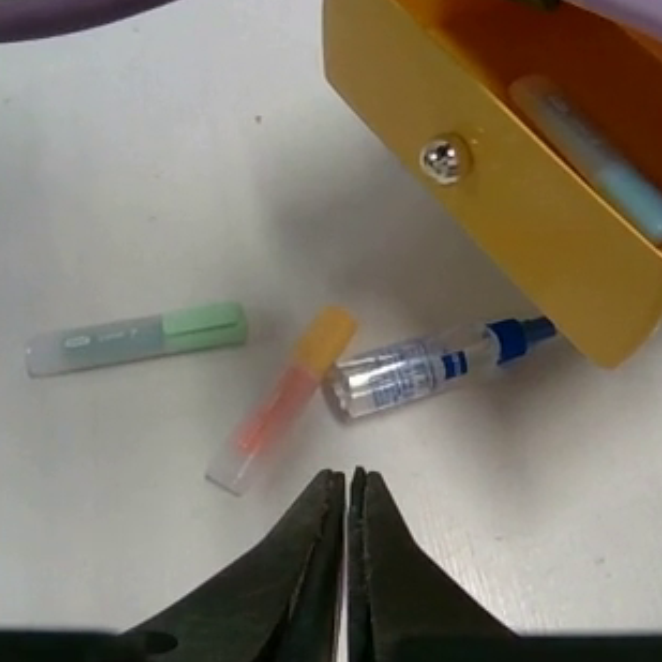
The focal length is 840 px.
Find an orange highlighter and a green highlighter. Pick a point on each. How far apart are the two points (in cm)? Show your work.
Orange highlighter: at (283, 397), depth ≈ 44.5 cm
Green highlighter: at (136, 337), depth ≈ 45.8 cm
Gap in the image plane ≈ 8.9 cm
Depth gap = 45.8 − 44.5 = 1.3 cm
Total distance = √(gap in the image plane² + depth gap²) = √(8.9² + 1.3²) = 9.0 cm
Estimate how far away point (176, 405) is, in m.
0.453
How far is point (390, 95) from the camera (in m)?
0.394
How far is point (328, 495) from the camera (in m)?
0.132
